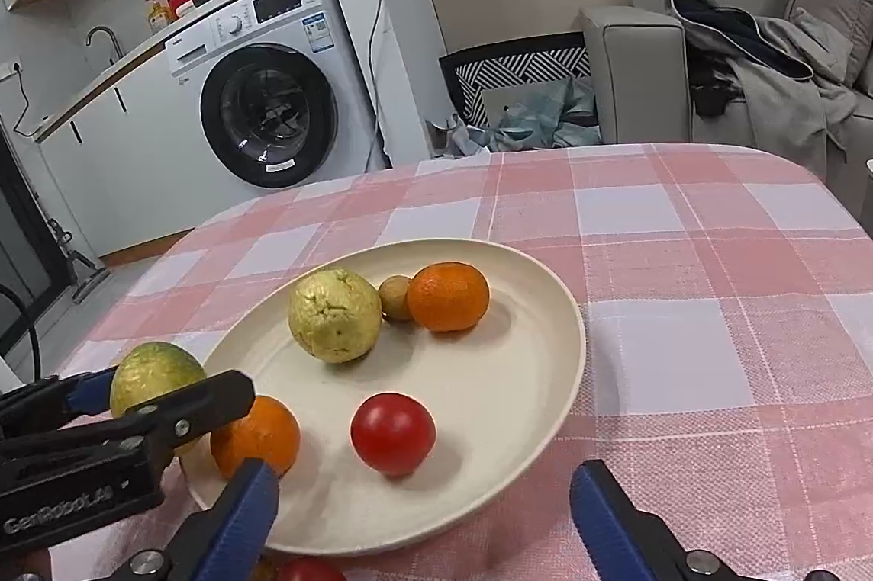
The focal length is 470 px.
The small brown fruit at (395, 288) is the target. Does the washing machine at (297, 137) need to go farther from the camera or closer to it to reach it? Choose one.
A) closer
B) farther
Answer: A
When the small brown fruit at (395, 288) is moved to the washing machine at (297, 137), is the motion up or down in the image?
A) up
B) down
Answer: A
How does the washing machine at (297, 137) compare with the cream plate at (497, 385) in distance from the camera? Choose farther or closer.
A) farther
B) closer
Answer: A
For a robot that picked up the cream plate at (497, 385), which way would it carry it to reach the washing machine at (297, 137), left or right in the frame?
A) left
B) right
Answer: A
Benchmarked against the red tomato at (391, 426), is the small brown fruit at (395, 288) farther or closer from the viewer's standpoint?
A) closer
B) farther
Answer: B
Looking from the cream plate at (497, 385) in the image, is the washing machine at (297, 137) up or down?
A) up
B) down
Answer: A
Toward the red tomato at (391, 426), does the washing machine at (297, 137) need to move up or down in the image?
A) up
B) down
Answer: B
